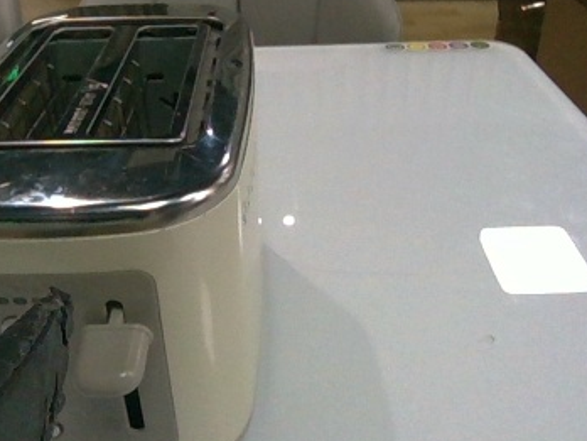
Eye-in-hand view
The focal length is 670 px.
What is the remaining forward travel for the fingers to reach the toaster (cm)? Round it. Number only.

12

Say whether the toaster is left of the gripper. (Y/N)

Y

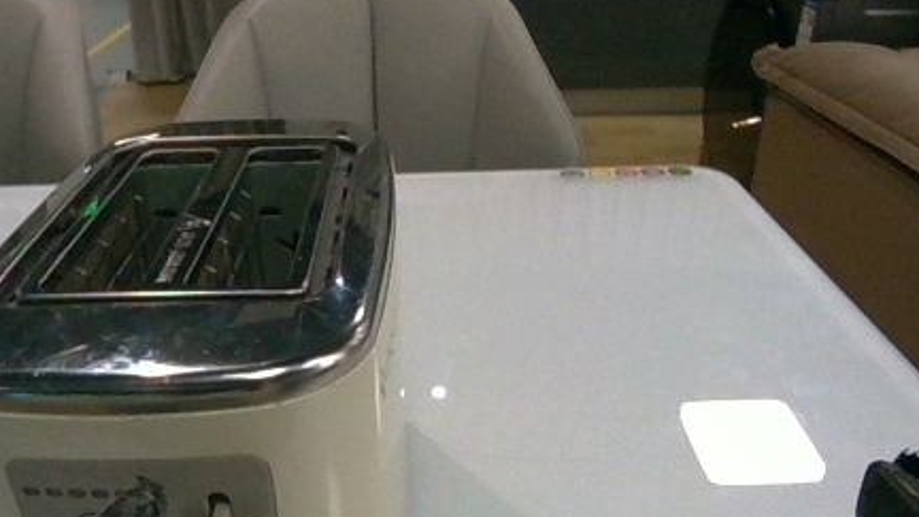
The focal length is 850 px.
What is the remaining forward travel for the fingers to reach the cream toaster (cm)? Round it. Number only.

12

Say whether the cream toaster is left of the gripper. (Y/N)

Y

